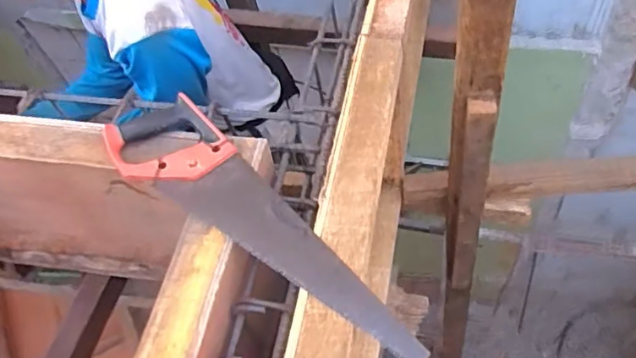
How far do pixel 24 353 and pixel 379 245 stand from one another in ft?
4.605

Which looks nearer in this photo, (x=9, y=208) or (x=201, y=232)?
(x=201, y=232)

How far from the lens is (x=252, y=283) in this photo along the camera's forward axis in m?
0.694

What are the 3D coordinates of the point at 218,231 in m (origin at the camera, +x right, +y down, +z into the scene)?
(-0.115, 0.062, 0.683)

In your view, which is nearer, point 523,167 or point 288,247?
point 288,247

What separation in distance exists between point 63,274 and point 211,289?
34.16 inches

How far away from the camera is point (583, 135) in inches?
82.61

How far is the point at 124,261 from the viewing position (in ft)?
3.516

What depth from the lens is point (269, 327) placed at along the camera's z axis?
792 mm

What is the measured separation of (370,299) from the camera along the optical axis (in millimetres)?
604

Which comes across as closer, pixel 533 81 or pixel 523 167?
pixel 523 167

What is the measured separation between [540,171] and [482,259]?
1.406m

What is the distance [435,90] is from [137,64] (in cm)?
120.1

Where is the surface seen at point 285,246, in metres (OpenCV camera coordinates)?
(-0.036, 0.078, 0.658)

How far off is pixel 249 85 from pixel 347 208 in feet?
2.281

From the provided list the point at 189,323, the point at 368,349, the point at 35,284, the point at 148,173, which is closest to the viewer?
the point at 189,323

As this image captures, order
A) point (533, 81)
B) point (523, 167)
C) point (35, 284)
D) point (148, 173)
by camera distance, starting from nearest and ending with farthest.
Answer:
point (148, 173)
point (523, 167)
point (35, 284)
point (533, 81)

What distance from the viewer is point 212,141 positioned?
0.726 meters

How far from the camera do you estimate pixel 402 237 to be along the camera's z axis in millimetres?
2798

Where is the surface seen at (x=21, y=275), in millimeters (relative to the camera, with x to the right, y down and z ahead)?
(-675, 220, 1383)

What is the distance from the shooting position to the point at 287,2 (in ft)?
5.662

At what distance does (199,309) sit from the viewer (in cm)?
63.7

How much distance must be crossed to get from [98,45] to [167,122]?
2.242 feet
